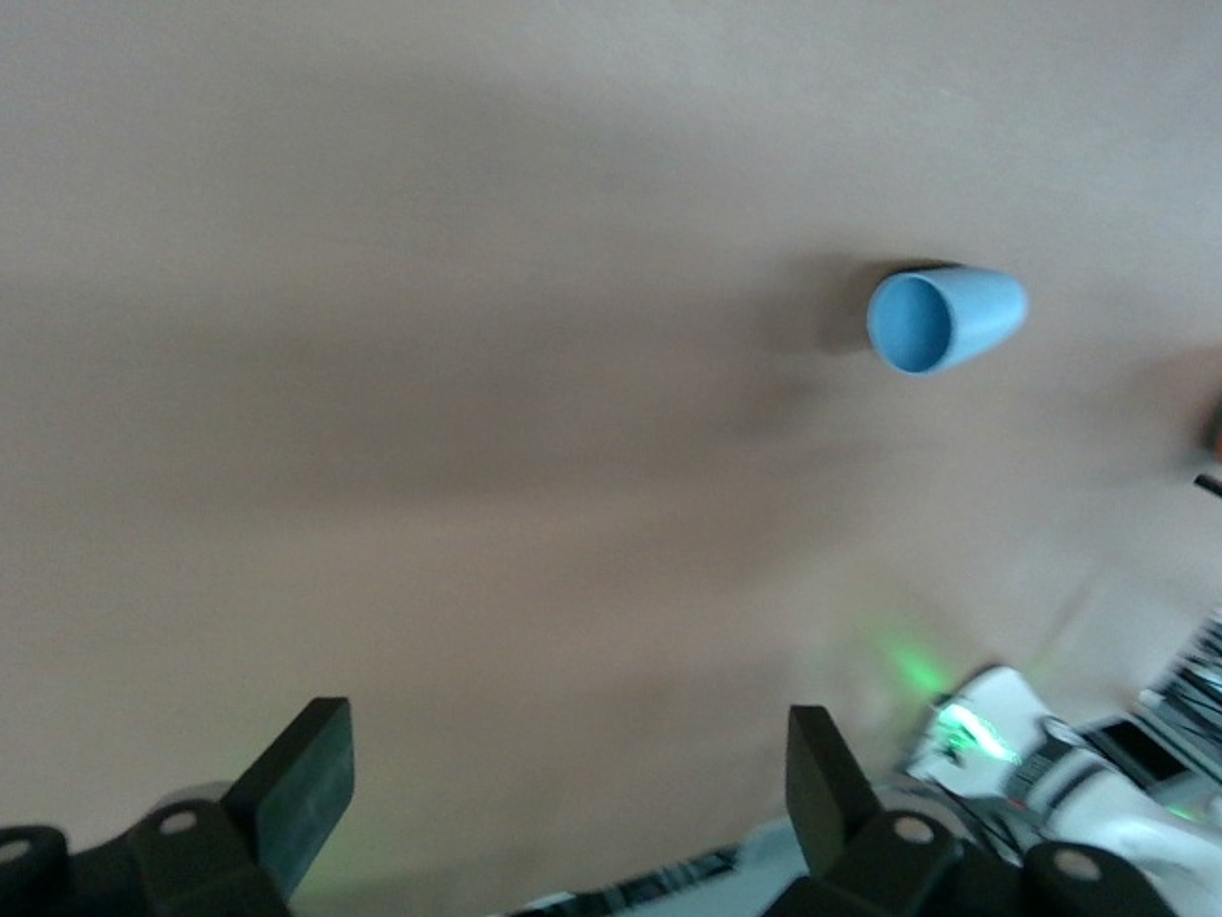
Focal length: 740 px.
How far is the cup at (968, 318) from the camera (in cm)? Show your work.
Physical size ~ 12.5 cm
Opposite edges: (867, 327), (1025, 313)
Size in the image = sqrt((1025 - 867)**2 + (327 - 313)**2) = 159 px
Depth = focal length * physical size / size in the image = 740 * 12.5 / 159 = 58.2 cm
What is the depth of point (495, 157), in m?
0.407
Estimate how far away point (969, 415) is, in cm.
71.9
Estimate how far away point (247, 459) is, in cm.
43.3
